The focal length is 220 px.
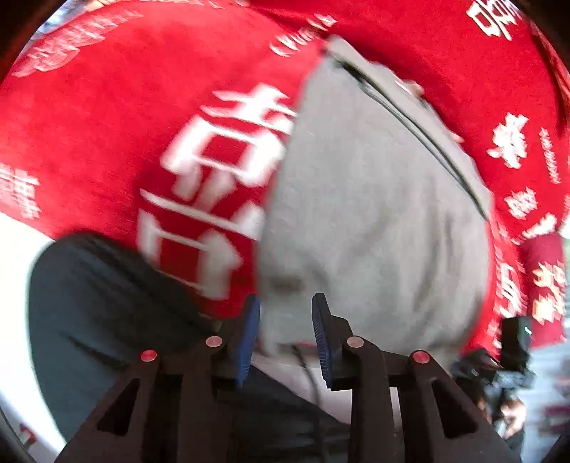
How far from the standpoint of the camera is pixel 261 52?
7.03 inches

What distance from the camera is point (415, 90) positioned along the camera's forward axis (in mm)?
337

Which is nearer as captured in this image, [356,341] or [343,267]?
[356,341]

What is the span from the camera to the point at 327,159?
0.543ft

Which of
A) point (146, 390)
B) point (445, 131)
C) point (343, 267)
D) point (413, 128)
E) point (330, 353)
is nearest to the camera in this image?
point (146, 390)

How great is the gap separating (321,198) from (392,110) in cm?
18.4

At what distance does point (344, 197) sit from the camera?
168 mm

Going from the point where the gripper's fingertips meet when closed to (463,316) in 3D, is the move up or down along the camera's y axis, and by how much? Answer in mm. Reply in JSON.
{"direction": "down", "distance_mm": 69}

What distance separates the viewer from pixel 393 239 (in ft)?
0.58

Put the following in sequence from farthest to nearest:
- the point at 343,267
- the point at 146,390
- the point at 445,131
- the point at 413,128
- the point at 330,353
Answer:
the point at 445,131 → the point at 413,128 → the point at 343,267 → the point at 330,353 → the point at 146,390

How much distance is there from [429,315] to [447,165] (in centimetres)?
21.1

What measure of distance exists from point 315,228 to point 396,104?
229 millimetres

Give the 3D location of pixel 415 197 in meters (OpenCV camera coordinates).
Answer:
(0.136, -0.044, 0.192)

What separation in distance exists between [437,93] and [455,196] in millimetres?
295

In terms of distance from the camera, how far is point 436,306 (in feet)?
0.62

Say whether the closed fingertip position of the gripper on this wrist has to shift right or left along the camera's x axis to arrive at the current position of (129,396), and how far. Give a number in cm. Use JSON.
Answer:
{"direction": "left", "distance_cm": 5.1}

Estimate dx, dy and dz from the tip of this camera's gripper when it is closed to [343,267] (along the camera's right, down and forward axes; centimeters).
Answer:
(4.8, -1.3, 3.9)

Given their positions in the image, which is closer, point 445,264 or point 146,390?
point 146,390

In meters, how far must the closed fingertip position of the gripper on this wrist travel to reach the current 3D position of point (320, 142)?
0.12

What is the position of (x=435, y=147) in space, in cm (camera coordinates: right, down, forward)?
(21.9, -13.3, 23.8)

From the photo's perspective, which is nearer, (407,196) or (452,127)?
(407,196)

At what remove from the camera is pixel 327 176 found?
16.5 cm

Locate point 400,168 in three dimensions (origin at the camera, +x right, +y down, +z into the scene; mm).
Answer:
(119, -72, 190)

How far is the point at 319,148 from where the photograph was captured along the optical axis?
0.537 ft

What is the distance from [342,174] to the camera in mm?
169

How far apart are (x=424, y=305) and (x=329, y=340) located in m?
0.17
